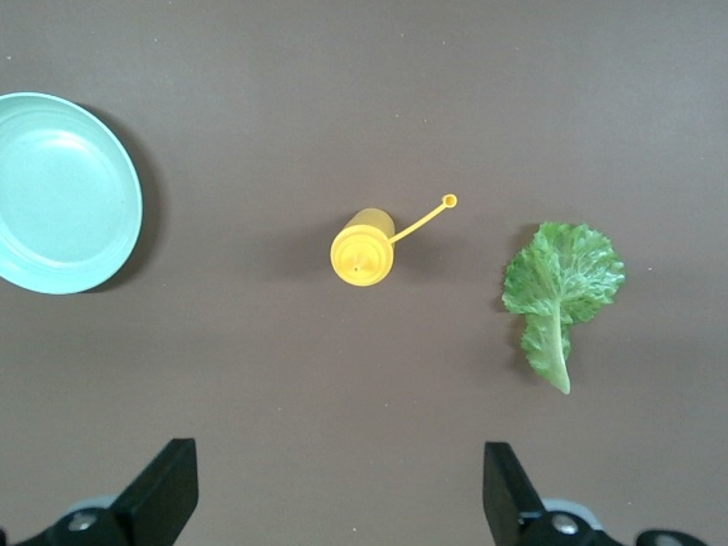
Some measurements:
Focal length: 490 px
camera-to-point 345,345 distance: 53.5 centimeters.
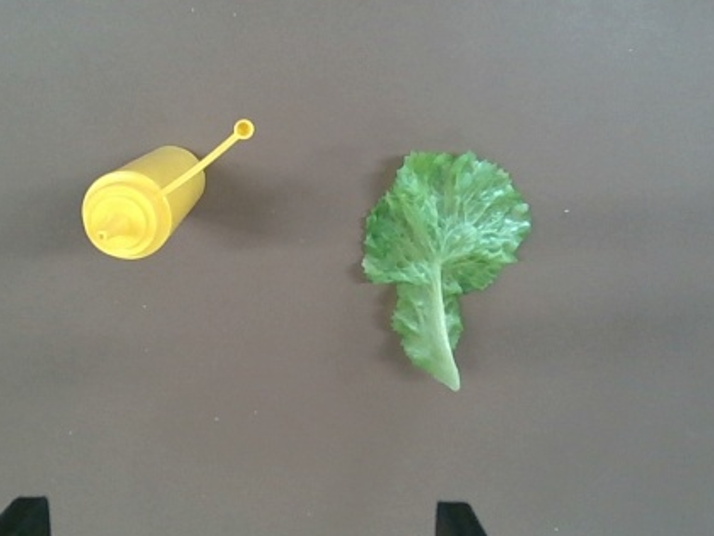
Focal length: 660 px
camera-to-point 443,92 distance: 46.8 centimeters.
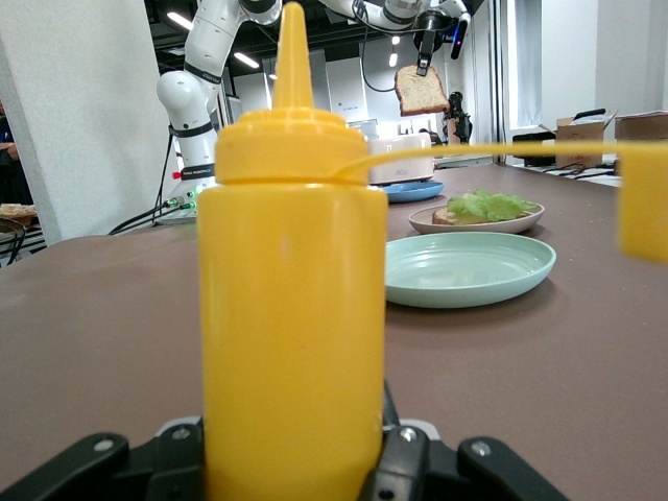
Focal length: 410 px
camera-to-point 378,434 distance: 10.6 centimeters.
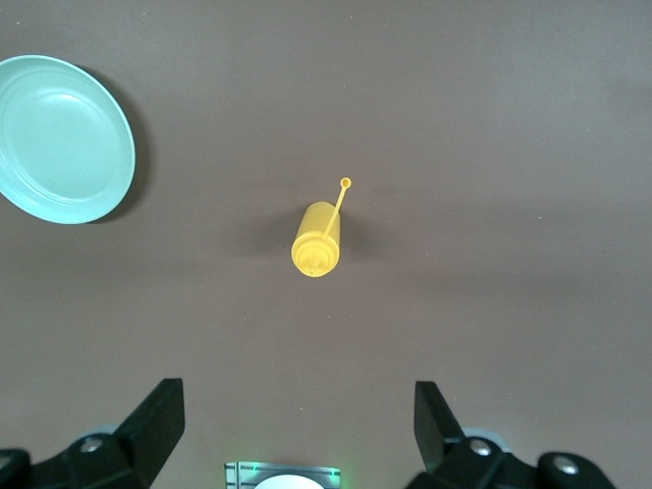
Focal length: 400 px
camera-to-point 428,37 distance: 45.0 centimeters.
